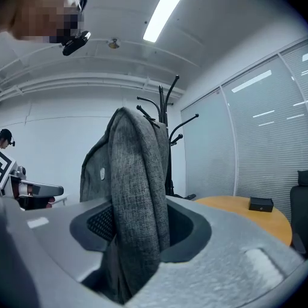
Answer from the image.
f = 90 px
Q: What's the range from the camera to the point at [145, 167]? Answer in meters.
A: 0.08 m
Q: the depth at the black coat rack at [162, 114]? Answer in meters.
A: 0.50 m
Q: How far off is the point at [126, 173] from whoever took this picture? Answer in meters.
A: 0.08 m
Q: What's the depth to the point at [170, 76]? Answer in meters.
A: 1.82 m
